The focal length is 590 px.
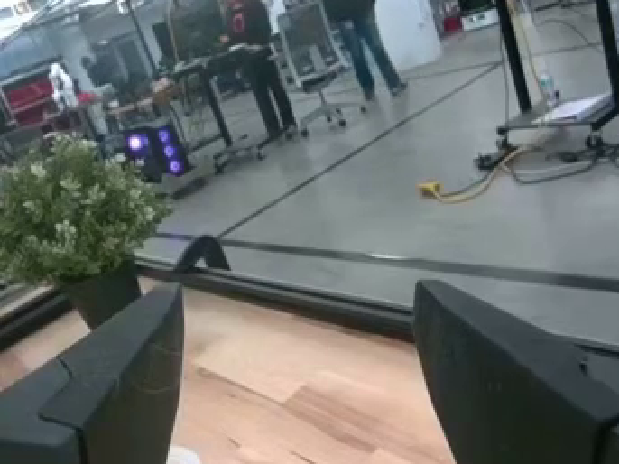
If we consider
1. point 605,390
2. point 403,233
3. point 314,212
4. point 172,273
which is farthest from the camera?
point 314,212

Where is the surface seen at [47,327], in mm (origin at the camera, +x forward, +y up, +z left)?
(719, -122, 333)

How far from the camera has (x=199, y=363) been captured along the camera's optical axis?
52.2 cm

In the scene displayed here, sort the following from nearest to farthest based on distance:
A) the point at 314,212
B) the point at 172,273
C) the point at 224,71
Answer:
the point at 172,273, the point at 314,212, the point at 224,71

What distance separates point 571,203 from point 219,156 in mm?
3019

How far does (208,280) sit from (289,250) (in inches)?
98.98

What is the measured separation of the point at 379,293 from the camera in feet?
7.994

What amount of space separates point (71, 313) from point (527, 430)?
75.0cm

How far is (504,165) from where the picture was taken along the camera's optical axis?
3315 millimetres

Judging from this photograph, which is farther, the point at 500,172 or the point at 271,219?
the point at 271,219

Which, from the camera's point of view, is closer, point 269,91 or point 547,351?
point 547,351

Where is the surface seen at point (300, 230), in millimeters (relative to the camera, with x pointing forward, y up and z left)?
(3365, 14, 63)

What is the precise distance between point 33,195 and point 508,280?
200.0 cm

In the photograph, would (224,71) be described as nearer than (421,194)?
No

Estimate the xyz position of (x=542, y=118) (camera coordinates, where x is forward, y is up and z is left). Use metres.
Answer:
(3.299, 0.622, -1.247)

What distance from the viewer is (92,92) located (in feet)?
15.335

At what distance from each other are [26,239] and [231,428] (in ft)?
0.930

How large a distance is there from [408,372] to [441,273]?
6.819ft

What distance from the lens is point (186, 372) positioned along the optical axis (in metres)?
0.515

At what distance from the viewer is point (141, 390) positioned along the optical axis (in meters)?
0.076

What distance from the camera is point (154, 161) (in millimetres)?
4873

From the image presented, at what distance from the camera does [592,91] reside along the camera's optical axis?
11.136 feet

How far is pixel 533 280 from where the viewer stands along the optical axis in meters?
2.227
